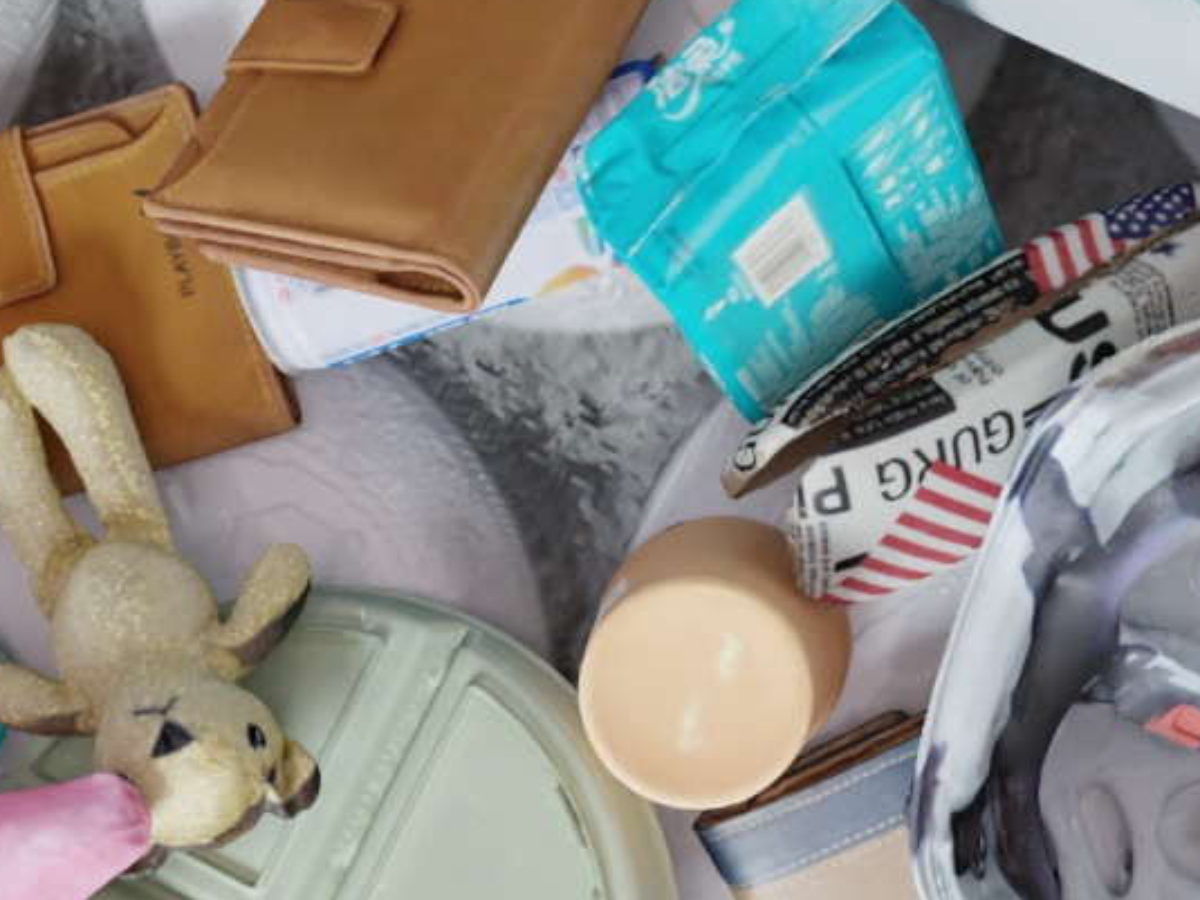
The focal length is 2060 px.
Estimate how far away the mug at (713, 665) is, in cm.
56.6
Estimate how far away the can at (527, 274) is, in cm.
59.1
